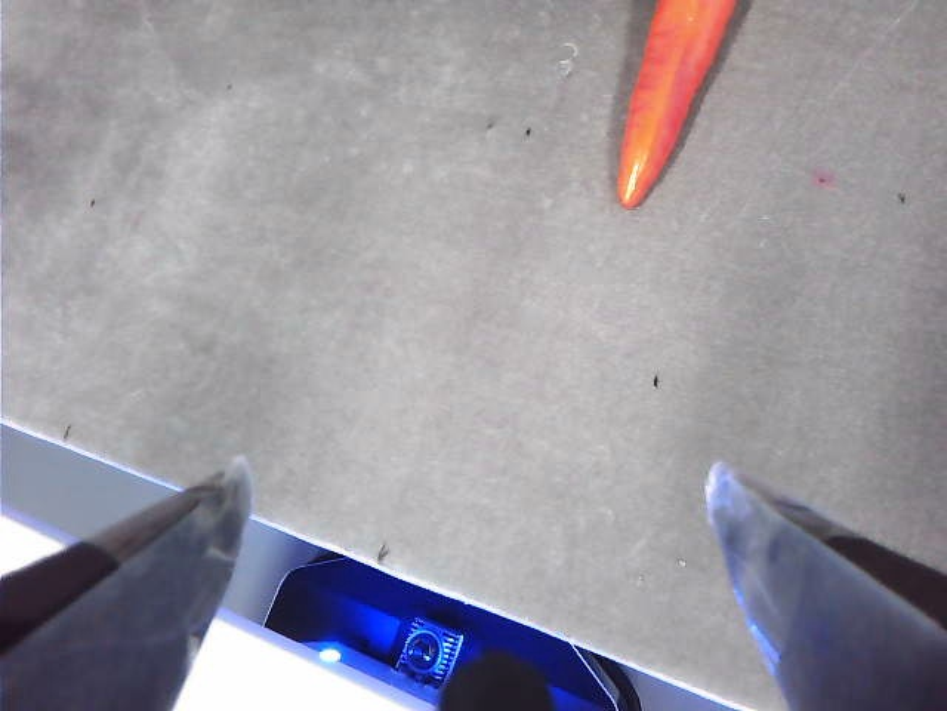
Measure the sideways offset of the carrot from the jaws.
Right by 105 mm
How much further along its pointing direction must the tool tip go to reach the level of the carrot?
267 mm
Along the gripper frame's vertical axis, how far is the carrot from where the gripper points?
Up by 103 mm
